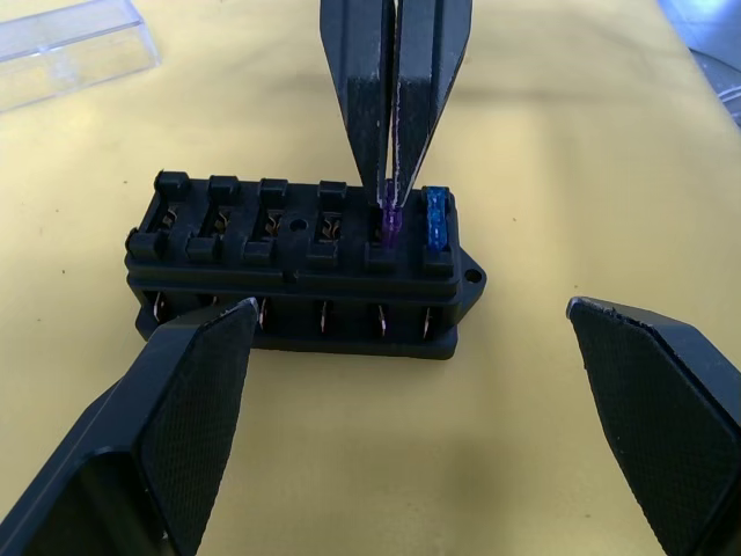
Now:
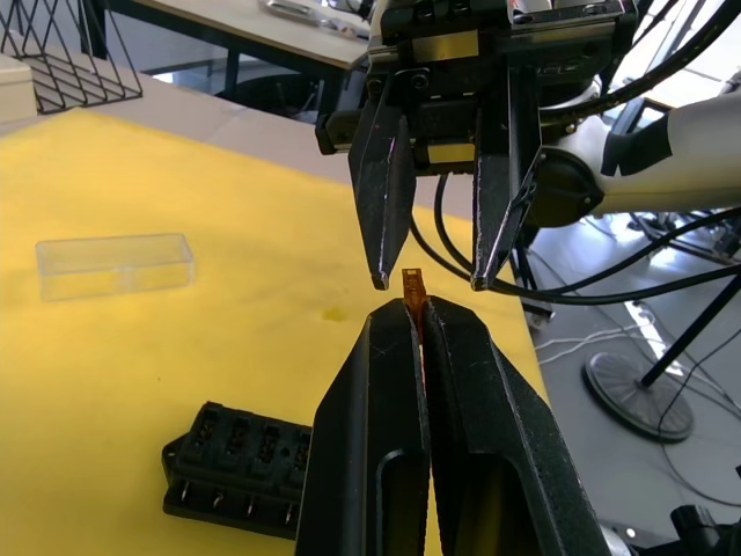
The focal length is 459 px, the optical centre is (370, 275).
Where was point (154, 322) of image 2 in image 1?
[114, 117]
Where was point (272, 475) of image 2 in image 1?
[280, 259]
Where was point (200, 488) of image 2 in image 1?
[179, 298]
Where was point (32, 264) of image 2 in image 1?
out of view
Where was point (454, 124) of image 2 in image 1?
out of view
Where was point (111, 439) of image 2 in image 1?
[68, 264]
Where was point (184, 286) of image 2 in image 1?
[150, 67]
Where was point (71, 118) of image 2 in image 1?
out of view
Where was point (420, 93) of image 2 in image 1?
out of view
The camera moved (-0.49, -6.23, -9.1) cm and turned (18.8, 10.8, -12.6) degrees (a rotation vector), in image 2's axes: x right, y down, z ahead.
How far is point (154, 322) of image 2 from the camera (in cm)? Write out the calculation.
In image 1: (114, 117)
Lens distortion: small
Corrected for the turn = (114, 117) rotated by (-18.8, -10.8, 12.6) degrees = (41, 201)
Disparity in y = 201 - 322 = -121 px
Pixels from centre = 201 - 275 = -74 px
Depth = (focal length · move down - pixels from centre · move ahead) / disparity = (459 · (-6.23) - (-74) · (-9.1)) / (-121) = (-2859.57 - 673.4) / (-121) = -3532.97 / (-121) = 29.2 cm
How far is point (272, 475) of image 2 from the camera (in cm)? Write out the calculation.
In image 1: (280, 259)
Lens distortion: small
Corrected for the turn = (280, 259) rotated by (-18.8, -10.8, 12.6) degrees = (169, 384)
Disparity in x = 169 - 272 = -103 px
Pixels from centre = 169 - 370 = -201 px
Depth = (focal length · move right - pixels from centre · move ahead) / disparity = (459 · (-0.49) - (-201) · (-9.1)) / (-103) = (-224.91 - 1829.1) / (-103) = -2054.01 / (-103) = 19.9 cm
